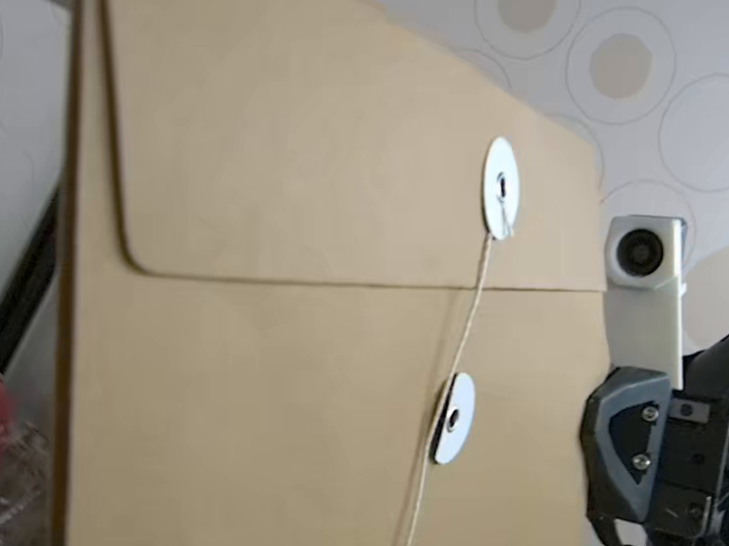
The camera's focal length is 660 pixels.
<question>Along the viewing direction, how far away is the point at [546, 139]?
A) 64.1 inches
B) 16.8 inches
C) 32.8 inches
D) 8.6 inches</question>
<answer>D)</answer>
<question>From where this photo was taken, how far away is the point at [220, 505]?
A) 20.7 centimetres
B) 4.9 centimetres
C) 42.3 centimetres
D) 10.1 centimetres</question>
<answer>D)</answer>
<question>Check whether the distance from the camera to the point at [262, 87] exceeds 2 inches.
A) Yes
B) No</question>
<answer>A)</answer>
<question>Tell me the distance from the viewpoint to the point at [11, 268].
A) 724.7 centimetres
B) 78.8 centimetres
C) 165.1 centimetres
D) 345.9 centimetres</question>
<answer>B)</answer>
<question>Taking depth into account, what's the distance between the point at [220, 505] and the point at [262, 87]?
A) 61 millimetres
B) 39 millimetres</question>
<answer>A)</answer>
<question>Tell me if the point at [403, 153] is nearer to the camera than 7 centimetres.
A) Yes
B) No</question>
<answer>B)</answer>
